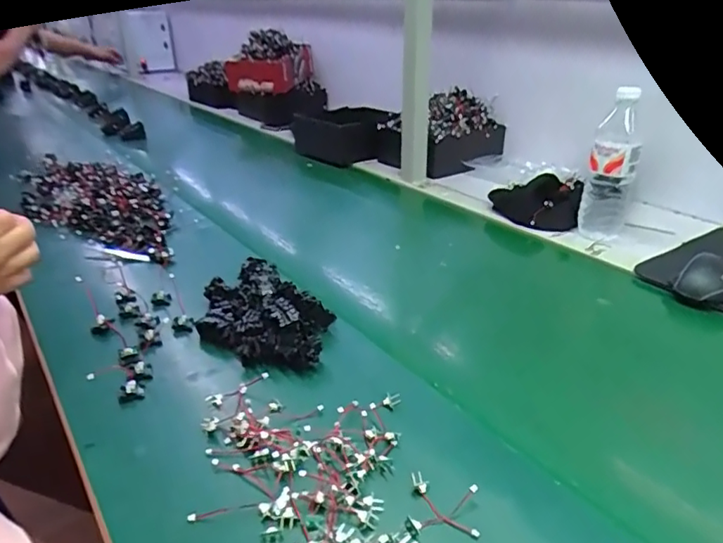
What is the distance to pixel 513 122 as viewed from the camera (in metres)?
1.295

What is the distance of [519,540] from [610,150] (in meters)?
0.649

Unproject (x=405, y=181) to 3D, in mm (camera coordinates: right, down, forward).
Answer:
(94, -192, 1160)

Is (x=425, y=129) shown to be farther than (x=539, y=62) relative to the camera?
No

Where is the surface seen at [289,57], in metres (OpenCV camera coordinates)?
(-0.246, -0.732, 1.852)

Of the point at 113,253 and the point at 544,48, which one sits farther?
the point at 544,48

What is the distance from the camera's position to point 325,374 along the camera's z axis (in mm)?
555

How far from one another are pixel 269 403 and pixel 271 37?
165.7 centimetres

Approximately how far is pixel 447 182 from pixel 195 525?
36.43 inches

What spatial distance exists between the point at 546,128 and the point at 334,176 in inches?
20.57

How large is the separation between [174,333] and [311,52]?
1.555 meters

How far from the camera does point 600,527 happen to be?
1.272 feet

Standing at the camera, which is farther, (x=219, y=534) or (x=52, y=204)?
(x=52, y=204)

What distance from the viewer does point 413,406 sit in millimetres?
509

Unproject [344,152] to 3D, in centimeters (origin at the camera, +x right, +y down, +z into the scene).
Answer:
(-4.1, -28.1, 127.8)

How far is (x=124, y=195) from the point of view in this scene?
946 millimetres

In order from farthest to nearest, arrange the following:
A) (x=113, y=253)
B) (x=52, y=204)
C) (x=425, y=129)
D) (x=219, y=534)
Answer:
(x=425, y=129)
(x=52, y=204)
(x=113, y=253)
(x=219, y=534)

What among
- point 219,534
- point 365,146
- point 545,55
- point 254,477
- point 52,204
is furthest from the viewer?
point 545,55

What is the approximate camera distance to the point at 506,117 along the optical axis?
1294mm

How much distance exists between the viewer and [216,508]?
413 millimetres

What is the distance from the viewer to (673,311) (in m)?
0.736

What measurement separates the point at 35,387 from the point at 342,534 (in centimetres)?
46.5

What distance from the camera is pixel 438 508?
1.339 feet
